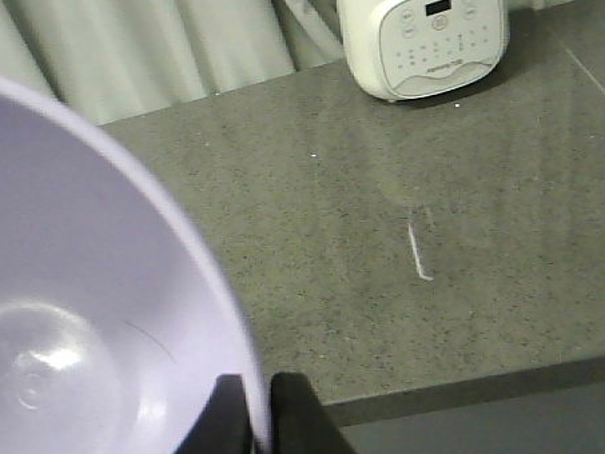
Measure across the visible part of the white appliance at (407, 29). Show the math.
Physical span: about 20.1 cm
Edge pixels: (342, 29), (508, 29)
Apparent span = 508 - 342 = 166 px
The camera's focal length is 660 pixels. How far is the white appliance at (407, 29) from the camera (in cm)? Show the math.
Depth = focal length * physical span / apparent span = 660 * 20.1 / 166 = 79.9 cm
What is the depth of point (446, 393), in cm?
55.3
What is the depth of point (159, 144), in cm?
99.1
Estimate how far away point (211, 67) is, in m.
1.056
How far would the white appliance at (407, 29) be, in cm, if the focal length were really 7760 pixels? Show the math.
Depth = focal length * physical span / apparent span = 7760 * 20.1 / 166 = 939.6 cm
